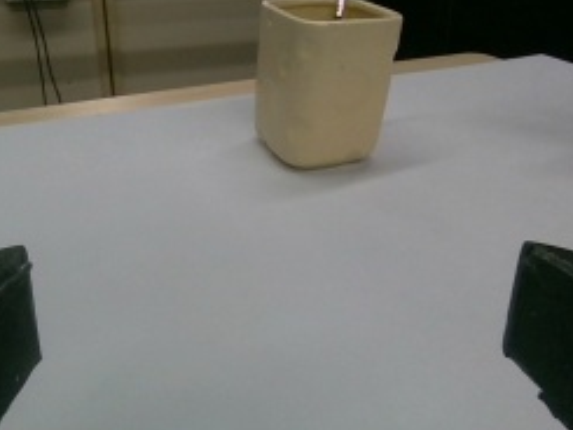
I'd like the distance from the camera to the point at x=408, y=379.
23.2 centimetres

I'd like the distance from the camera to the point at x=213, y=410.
20.6 centimetres

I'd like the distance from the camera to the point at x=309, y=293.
27.5 centimetres

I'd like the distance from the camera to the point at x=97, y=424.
19.3 centimetres

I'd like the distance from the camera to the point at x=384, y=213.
35.2 centimetres

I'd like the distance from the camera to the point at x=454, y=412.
22.0 centimetres

